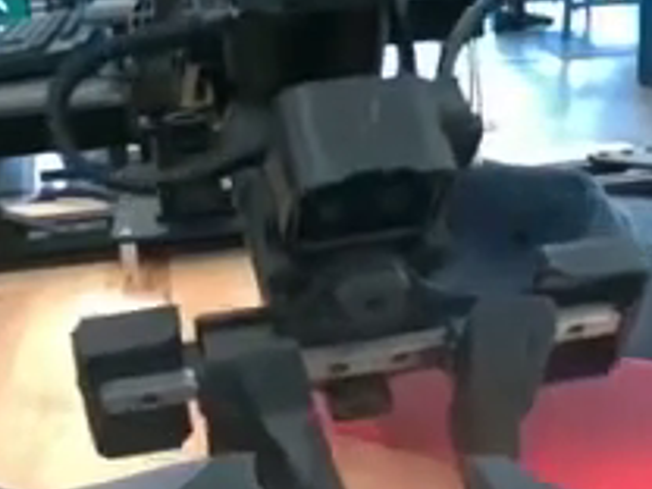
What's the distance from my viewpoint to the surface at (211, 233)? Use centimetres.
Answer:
73.9 centimetres from the camera.
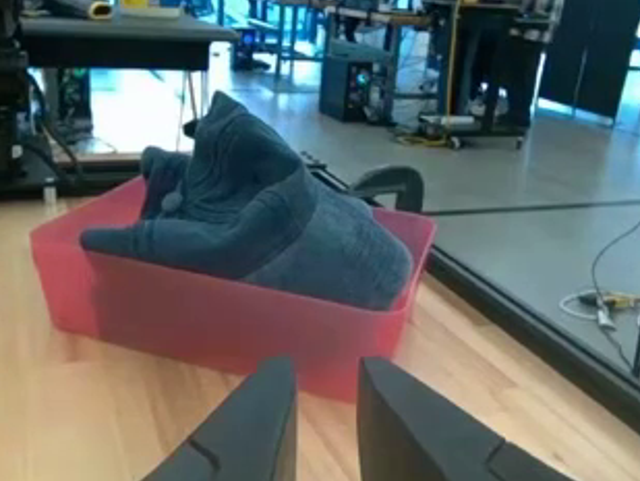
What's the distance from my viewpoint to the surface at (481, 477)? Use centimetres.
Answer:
6.7 centimetres from the camera.
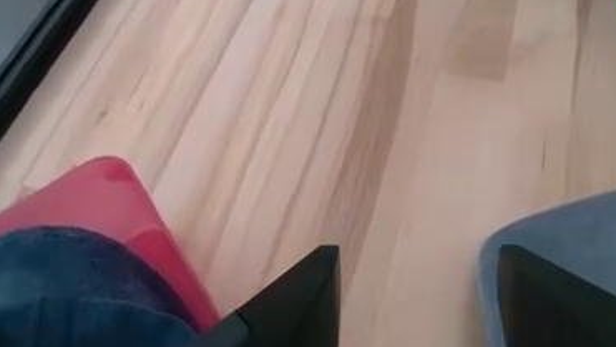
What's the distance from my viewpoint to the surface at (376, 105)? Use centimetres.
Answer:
36.9 centimetres from the camera.
